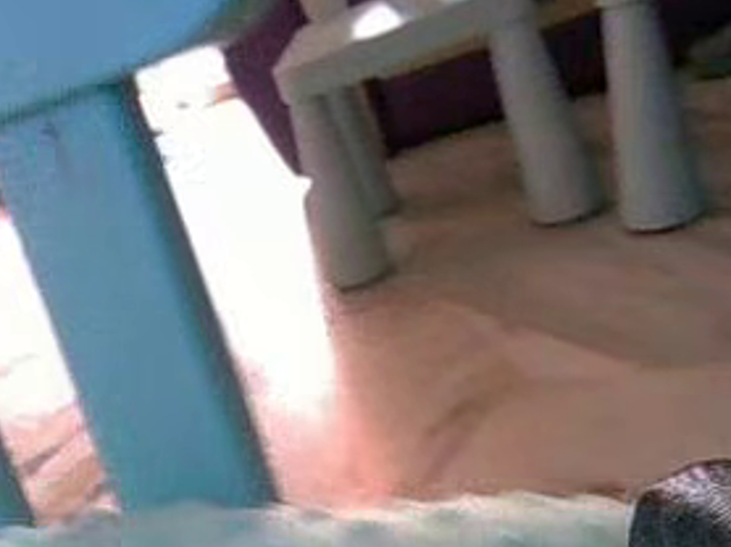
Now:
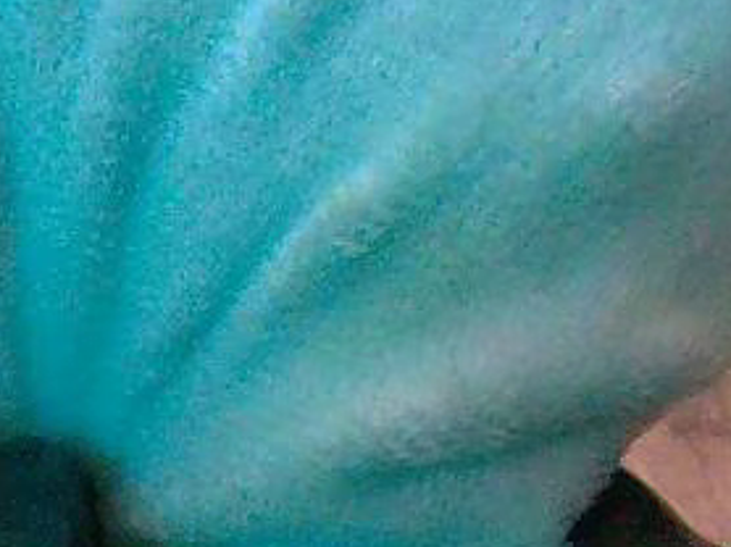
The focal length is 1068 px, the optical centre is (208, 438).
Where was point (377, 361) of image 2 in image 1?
out of view
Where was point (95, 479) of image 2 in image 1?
out of view
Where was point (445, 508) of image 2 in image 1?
out of view
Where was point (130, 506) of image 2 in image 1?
out of view
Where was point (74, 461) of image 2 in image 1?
out of view
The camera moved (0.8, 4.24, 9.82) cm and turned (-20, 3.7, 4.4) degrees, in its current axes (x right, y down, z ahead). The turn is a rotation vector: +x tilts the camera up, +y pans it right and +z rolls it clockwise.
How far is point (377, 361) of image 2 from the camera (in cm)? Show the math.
In image 1: out of view, so can't triangulate
Depth by eye ≈ 8.0 cm
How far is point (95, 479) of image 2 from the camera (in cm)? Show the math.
In image 1: out of view, so can't triangulate
Depth by eye ≈ 9.9 cm
